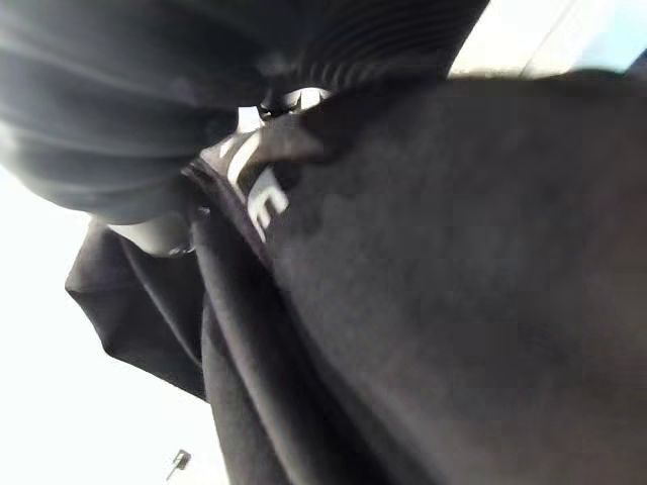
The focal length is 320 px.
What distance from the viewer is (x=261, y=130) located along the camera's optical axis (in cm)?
8.2

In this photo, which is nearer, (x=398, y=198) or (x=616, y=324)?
(x=616, y=324)

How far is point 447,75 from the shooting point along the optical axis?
0.060 m

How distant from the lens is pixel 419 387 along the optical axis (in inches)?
2.45

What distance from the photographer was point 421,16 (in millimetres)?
67

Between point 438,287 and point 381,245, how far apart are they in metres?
0.015

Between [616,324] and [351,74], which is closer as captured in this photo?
[616,324]

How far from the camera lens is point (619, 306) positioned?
44 millimetres

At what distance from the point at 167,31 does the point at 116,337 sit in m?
0.133

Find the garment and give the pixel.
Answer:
[254, 187]

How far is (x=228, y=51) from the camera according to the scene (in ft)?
0.202

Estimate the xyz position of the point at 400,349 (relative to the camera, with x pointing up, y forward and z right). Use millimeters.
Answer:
(-18, 65, 19)

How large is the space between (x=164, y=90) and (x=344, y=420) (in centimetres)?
8.2

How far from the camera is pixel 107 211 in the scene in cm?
8.2

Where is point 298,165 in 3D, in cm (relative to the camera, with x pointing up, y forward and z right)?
(2.2, 7.5, -0.2)

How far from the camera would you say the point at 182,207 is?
0.091 metres

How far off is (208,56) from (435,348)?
0.070 metres
